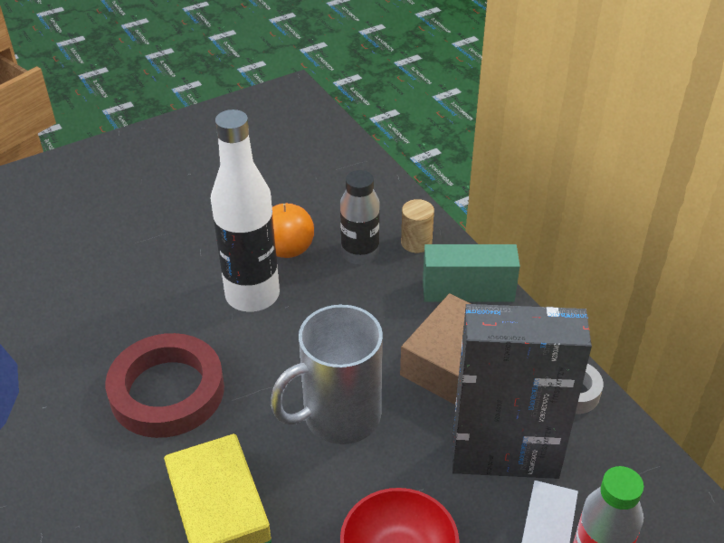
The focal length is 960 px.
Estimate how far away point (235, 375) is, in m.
0.976
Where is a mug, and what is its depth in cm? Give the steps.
Position in the image: (337, 388)
Edge pixels: (314, 433), (366, 311)
Size in pixels = √((366 - 314)² + (433 - 311)²) = 133 px
Actual size ≈ 13.0 cm
Distance from the camera = focal length · actual size / size in pixels = 960 · 13.0 / 133 = 93.8 cm
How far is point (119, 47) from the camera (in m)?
2.783
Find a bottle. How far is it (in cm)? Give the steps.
Position in the image: (359, 219)
Edge pixels: (340, 217), (378, 217)
Size in pixels = 378 - 340 = 38 px
Actual size ≈ 4.2 cm
Distance from the camera = focal length · actual size / size in pixels = 960 · 4.2 / 38 = 106.1 cm
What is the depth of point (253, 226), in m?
0.958
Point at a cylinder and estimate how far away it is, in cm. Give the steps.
Position in the image: (416, 225)
Edge pixels: (416, 252), (418, 199)
Size in pixels = √((418 - 416)² + (252 - 199)²) = 53 px
Actual size ≈ 6.0 cm
Distance from the camera = focal length · actual size / size in pixels = 960 · 6.0 / 53 = 108.7 cm
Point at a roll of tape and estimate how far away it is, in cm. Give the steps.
Position in the image: (175, 414)
Edge pixels: (106, 395), (222, 376)
Size in pixels = √((222 - 106)² + (395 - 376)²) = 118 px
Actual size ≈ 11.1 cm
Distance from the camera = focal length · actual size / size in pixels = 960 · 11.1 / 118 = 90.3 cm
